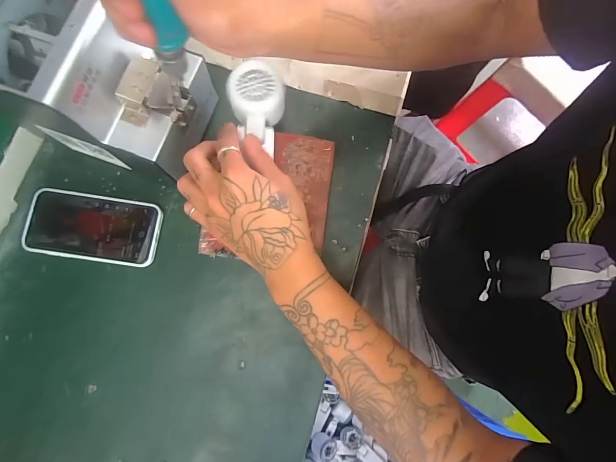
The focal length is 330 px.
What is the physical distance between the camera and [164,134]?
326 millimetres

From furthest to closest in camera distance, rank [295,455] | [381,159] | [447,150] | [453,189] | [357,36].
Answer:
[447,150] > [453,189] > [381,159] > [295,455] > [357,36]

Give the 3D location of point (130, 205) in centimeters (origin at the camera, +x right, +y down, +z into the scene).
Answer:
(-20.7, -2.9, 38.1)

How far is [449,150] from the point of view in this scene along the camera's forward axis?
1.810 feet

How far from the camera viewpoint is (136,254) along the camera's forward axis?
37.3 cm

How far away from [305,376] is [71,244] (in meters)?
0.302

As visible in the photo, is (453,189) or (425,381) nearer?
(425,381)

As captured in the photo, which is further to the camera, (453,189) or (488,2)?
(453,189)

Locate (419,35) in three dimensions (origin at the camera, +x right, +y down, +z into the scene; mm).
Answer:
(100, -175, 292)

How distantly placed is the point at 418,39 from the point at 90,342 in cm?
46.3

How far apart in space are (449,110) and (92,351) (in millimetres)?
981

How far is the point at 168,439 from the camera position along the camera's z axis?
351mm

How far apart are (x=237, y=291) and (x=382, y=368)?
0.598ft

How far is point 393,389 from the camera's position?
0.269m

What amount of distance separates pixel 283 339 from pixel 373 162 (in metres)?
0.237

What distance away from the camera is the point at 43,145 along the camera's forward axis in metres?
0.396

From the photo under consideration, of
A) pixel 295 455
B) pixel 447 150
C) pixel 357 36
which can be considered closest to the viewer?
pixel 357 36

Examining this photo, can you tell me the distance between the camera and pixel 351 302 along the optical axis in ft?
0.949

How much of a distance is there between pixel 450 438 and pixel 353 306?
12.6cm

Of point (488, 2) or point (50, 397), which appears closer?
point (488, 2)

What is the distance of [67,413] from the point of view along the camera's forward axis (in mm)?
350

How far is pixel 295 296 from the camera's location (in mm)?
279

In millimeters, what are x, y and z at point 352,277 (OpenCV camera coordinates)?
(51, 54, 379)
